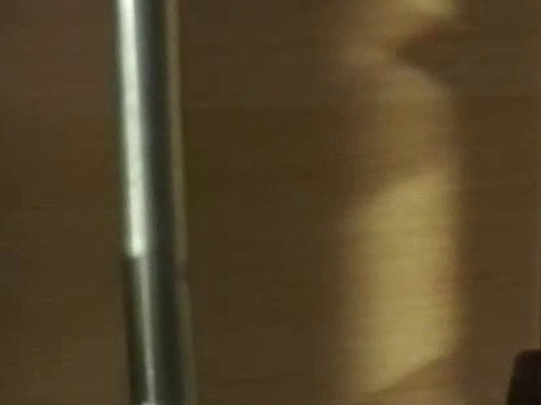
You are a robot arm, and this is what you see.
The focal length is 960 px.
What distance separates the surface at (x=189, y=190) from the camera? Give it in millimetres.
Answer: 183 millimetres
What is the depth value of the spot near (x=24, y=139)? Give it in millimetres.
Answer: 174 millimetres
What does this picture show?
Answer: A blurry close-up shows a shiny metal bar running up and down in front of a brown, wood-like surface with a patch of light on it and a dark shape in the bottom right corner.
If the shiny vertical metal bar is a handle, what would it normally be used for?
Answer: Pulling something open or closed
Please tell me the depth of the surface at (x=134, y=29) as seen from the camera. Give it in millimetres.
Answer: 147 millimetres
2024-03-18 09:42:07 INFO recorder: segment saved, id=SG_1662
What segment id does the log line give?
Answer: The segment id is SG_1662.
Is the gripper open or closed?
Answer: It can't be told from this photo, because the gripper's fingers aren't clearly in view.
